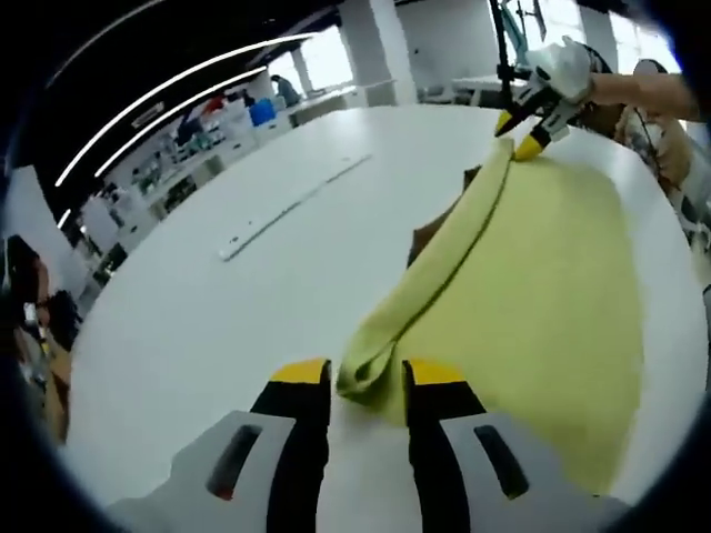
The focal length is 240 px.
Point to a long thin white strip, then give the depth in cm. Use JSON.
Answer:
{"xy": [291, 205], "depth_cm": 30.9}

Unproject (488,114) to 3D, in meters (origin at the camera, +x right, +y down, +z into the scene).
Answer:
(0.316, -0.376, 0.461)

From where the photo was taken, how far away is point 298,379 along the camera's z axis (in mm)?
84

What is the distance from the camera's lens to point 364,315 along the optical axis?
0.530ft

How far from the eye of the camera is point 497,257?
160 mm

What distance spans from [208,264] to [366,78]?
14.445 ft

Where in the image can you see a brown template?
[428, 235]

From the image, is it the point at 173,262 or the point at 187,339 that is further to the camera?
the point at 173,262

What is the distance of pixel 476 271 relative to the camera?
156mm

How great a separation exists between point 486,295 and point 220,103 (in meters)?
6.874

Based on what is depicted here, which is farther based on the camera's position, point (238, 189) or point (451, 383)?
point (238, 189)

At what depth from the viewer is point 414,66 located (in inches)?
129.45

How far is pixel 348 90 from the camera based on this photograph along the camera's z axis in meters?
2.442

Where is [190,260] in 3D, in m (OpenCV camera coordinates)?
(-0.274, -0.001, 0.296)

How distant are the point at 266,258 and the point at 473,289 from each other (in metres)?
0.205

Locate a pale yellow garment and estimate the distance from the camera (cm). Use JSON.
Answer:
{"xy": [544, 278], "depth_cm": 13.5}

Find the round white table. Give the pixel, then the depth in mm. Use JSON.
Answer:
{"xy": [200, 322], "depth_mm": 197}

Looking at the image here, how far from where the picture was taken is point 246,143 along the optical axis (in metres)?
1.749

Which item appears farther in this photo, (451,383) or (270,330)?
(270,330)

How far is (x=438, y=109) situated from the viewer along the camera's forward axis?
56.2cm

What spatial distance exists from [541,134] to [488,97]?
188.0cm
